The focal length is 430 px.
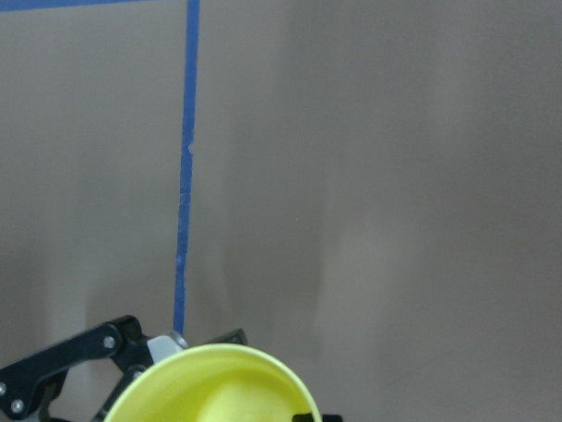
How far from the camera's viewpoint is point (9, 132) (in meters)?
0.371

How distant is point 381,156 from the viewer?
247mm

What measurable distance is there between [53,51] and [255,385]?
1.001 feet

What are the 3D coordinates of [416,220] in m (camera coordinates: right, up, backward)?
(0.078, -0.005, -0.244)

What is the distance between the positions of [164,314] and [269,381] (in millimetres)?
159

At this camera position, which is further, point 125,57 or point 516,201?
point 125,57

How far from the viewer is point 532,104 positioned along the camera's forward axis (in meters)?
0.214

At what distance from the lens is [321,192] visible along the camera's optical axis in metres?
0.264

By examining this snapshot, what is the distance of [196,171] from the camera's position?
29.9 centimetres

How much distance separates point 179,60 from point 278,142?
9.4 cm

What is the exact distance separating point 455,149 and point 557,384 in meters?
0.136

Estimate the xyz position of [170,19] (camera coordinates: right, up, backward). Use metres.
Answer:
(-0.076, 0.132, -0.292)

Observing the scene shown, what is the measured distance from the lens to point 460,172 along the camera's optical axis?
232mm

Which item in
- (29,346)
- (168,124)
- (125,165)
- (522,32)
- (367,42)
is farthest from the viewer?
(29,346)

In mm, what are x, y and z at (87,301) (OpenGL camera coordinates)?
(-162, -76, -357)

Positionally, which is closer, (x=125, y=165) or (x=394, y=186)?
(x=394, y=186)

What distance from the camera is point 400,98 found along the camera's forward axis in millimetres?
239

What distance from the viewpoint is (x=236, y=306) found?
29.9 cm

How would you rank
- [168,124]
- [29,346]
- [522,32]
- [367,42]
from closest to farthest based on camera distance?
[522,32] < [367,42] < [168,124] < [29,346]

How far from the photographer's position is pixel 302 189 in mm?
269

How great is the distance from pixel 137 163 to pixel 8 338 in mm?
236

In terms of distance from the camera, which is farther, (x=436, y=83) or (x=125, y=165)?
(x=125, y=165)

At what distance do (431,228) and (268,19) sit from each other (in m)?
0.161
